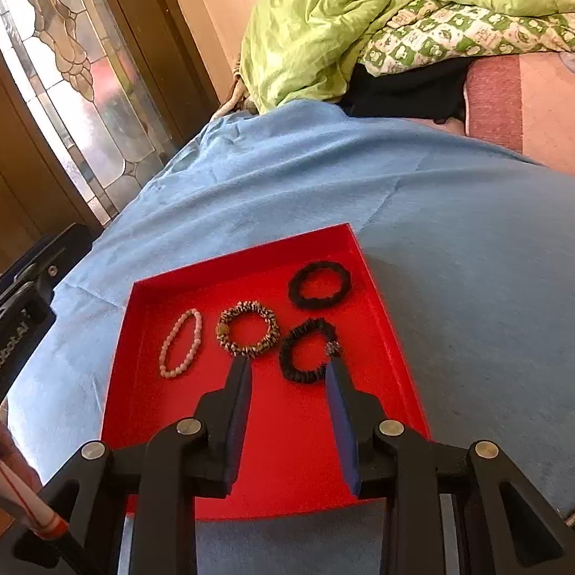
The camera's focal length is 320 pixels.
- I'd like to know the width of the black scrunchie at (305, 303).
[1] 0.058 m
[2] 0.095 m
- [1] 0.058 m
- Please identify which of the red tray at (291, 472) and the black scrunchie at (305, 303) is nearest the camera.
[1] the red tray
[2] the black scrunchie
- [1] the red tray
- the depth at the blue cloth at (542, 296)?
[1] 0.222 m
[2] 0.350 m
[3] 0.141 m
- [1] 0.222 m
